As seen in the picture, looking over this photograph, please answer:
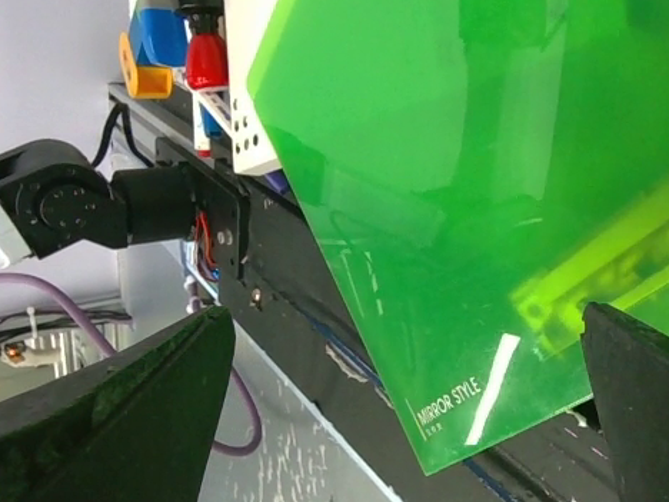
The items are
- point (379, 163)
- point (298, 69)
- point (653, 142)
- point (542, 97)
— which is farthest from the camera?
point (298, 69)

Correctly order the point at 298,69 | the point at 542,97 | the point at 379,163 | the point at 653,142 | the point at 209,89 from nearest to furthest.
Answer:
the point at 653,142
the point at 542,97
the point at 379,163
the point at 298,69
the point at 209,89

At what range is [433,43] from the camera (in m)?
0.25

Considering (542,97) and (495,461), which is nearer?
(542,97)

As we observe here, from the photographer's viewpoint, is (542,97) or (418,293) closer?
(542,97)

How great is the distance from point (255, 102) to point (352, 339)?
0.15 m

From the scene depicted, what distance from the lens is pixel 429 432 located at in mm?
292

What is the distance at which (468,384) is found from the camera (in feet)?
0.86

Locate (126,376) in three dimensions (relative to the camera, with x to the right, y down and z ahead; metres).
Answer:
(-0.033, 0.020, 0.104)

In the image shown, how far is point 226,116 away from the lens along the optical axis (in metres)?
0.46

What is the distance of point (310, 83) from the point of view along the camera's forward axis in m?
0.33

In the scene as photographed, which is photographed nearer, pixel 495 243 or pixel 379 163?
pixel 495 243

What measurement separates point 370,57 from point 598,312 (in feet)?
0.61

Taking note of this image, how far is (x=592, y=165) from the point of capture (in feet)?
0.64

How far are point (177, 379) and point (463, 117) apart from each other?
0.17m

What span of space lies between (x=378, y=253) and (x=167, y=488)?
7.94 inches

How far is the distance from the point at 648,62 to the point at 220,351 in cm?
14.4

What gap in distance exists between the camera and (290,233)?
0.42 meters

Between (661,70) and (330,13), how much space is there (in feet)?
0.57

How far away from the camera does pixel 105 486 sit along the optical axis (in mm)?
93

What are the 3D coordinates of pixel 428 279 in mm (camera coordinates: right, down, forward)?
(43, 13, 277)

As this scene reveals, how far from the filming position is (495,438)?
0.832ft

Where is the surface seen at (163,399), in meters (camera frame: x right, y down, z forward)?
(-0.029, 0.026, 0.113)
